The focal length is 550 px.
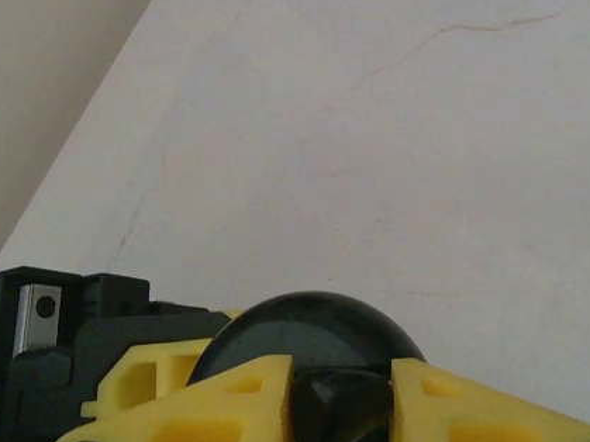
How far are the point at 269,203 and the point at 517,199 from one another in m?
0.164

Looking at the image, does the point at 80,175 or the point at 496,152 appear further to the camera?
the point at 80,175

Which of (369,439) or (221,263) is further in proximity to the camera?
(221,263)

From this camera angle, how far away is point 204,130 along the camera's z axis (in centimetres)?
45.0

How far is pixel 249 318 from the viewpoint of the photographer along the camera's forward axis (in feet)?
0.337

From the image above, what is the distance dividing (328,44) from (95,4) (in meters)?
0.385

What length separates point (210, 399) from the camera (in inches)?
3.04

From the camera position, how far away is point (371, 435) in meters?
0.084

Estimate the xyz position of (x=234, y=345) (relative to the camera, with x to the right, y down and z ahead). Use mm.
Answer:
(-11, 22, 102)

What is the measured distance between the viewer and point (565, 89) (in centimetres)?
26.5

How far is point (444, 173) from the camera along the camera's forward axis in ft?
0.959

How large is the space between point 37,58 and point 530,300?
1.944 feet

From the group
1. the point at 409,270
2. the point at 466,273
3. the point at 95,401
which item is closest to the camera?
the point at 95,401

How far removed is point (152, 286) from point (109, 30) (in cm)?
39.7

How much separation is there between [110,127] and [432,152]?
0.366 meters

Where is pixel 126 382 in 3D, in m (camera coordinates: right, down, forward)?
(-0.039, 0.037, 0.134)

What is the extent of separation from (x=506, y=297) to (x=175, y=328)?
0.554 ft

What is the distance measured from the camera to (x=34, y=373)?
5.56 inches

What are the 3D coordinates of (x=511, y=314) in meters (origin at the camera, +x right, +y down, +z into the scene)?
(0.097, 0.042, 0.243)

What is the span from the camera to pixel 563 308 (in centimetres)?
23.0

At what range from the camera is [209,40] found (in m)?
0.503

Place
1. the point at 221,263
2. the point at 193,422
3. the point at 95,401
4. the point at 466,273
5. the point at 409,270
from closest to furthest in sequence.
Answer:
1. the point at 193,422
2. the point at 95,401
3. the point at 466,273
4. the point at 409,270
5. the point at 221,263
